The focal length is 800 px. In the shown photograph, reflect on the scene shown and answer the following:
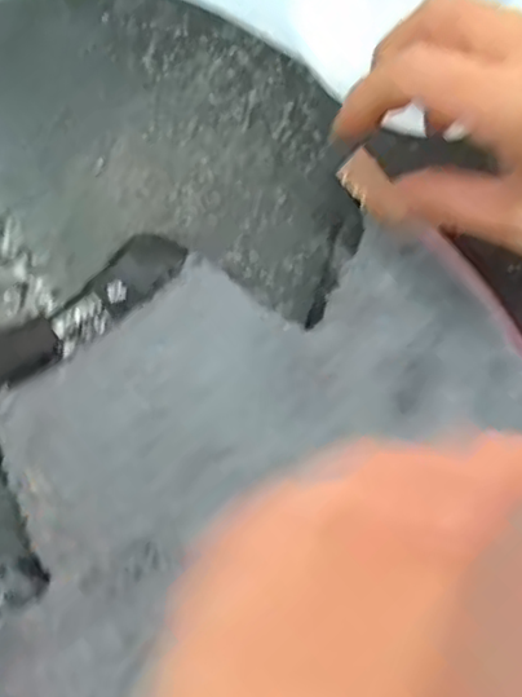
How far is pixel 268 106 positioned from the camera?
32.4cm

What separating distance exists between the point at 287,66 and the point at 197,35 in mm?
42

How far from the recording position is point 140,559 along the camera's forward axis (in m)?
0.241

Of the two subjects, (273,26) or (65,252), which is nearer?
(65,252)

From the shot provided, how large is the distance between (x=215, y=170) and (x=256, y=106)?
35 mm

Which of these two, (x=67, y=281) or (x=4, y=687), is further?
(x=67, y=281)

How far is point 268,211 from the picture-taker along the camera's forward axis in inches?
12.13

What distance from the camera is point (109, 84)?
1.045ft

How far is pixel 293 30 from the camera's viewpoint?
1.112ft

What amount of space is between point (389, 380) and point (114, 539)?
4.02 inches

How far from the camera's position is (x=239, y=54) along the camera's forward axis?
0.331 meters

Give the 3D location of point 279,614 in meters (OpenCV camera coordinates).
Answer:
(0.003, 0.038, 0.121)

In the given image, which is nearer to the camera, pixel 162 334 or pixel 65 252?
pixel 162 334

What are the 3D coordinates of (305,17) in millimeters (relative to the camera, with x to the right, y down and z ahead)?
(20, -147, 341)

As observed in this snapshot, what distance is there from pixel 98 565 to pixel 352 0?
260mm

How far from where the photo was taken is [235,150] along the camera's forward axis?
31.6 centimetres

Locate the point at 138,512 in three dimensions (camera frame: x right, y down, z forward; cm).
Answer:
(-3.6, 4.8, 24.2)

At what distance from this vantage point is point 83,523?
23.7 centimetres

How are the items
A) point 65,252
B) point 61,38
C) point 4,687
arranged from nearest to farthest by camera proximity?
1. point 4,687
2. point 65,252
3. point 61,38

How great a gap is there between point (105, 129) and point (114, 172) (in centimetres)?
2.0

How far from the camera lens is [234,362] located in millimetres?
262

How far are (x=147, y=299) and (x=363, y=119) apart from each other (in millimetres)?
94

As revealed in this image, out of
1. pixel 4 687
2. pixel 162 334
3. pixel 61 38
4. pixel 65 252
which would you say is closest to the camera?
pixel 4 687
